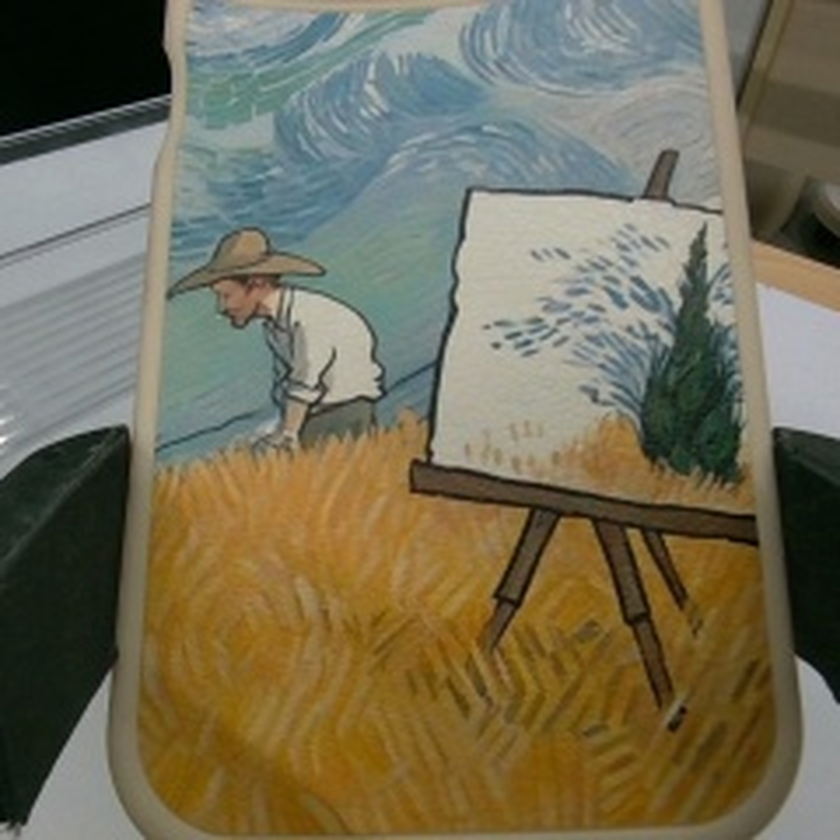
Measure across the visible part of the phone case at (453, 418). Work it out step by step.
Physical size ≈ 7.0 cm
Edge pixels: (138, 418), (764, 418)
Size in pixels = 764 − 138 = 626 px
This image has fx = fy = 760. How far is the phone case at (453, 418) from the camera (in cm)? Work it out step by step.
Depth = focal length × physical size / size in pixels = 760 × 7.0 / 626 = 8.5 cm
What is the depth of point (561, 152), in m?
0.09
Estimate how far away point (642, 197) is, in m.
0.09
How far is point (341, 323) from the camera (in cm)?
8.5
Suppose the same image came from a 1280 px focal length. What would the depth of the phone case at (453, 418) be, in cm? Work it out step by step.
Depth = focal length × physical size / size in pixels = 1280 × 7.0 / 626 = 14.3 cm
